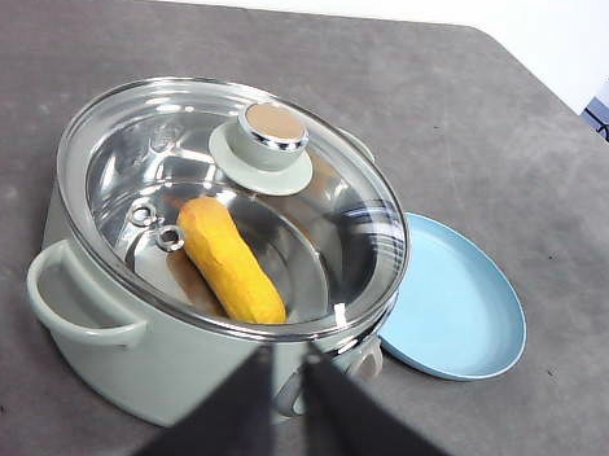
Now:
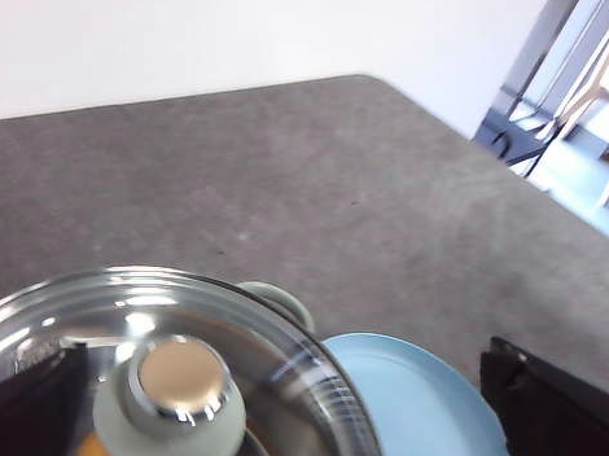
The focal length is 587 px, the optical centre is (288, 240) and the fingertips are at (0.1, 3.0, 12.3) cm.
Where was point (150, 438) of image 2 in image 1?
[245, 162]
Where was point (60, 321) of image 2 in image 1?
[193, 109]
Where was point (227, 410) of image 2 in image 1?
[300, 160]
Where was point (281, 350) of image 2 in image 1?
[341, 171]
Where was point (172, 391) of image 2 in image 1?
[267, 130]
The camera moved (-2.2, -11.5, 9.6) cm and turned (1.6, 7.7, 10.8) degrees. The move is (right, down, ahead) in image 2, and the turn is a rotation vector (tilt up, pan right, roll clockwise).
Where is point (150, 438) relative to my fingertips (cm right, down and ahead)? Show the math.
In image 1: (245, 162)
Lens distortion: small
With the camera's turn undone = (245, 162) rotated by (-1.6, -7.7, -10.8) degrees = (152, 194)
Shift in y = 194 - 438 = -244 px
Pixels from centre = 194 - 240 = -46 px
Depth = (focal length · move down - pixels from centre · move ahead) / shift = (587 · (-11.5) - (-46) · 9.6) / (-244) = (-6750.5 - (-441.6)) / (-244) = -6308.9 / (-244) = 25.9 cm
Right of the camera = (x - centre x) · depth / focal length = (150 - 288) · 25.9 / 587 = -6.1 cm
Down from the camera = (y - centre y) · depth / focal length = (438 - 240) · 25.9 / 587 = 8.7 cm
Offset = (right, down, depth) - fingertips = (-6.1, 8.7, 25.9) - (0.1, 3.0, 12.3) = (-6.2, 5.7, 13.6) cm
Between the fingers? no
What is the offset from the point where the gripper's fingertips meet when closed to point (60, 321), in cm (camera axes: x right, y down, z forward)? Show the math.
In image 1: (193, 109)
Lens distortion: small
With the camera's turn undone = (193, 109) rotated by (-1.6, -7.7, -10.8) degrees = (89, 150)
Shift in y = 150 - 321 = -171 px
Pixels from centre = 150 - 240 = -90 px
Depth = (focal length · move down - pixels from centre · move ahead) / shift = (587 · (-11.5) - (-90) · 9.6) / (-171) = (-6750.5 - (-864)) / (-171) = -5886.5 / (-171) = 34.4 cm
Right of the camera = (x - centre x) · depth / focal length = (60 - 288) · 34.4 / 587 = -13.4 cm
Down from the camera = (y - centre y) · depth / focal length = (321 - 240) · 34.4 / 587 = 4.7 cm
Offset = (right, down, depth) - fingertips = (-13.4, 4.7, 34.4) - (0.1, 3.0, 12.3) = (-13.5, 1.7, 22.1) cm
Between the fingers? no
